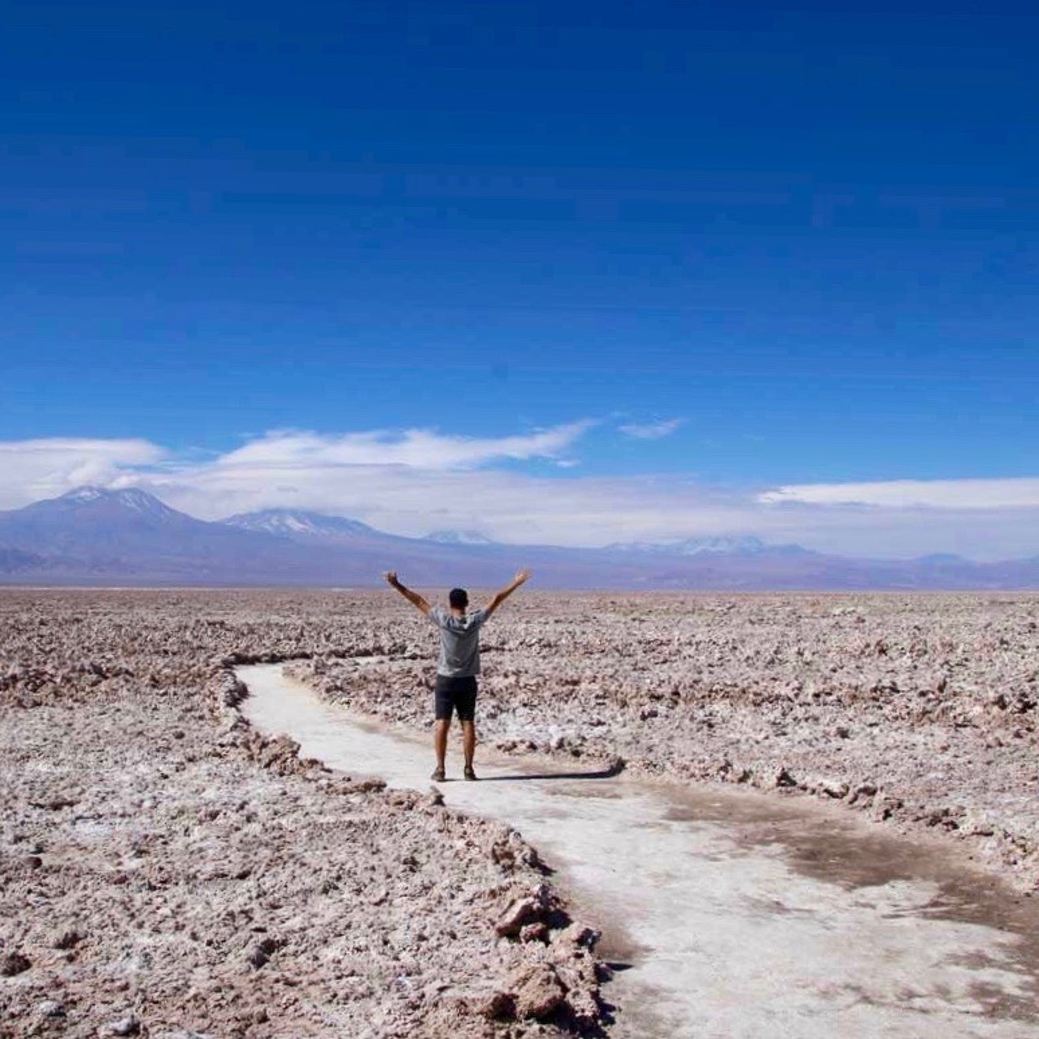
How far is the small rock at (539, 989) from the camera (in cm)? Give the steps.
Endpoints: (541, 964), (541, 1021)
True size ≈ 29.8 cm
Apparent size = 1021 - 964 = 57 px
Focal length ≈ 1170 px
Distance from the camera = focal length × true size / apparent size = 1170 × 29.8 / 57 = 611.7 cm
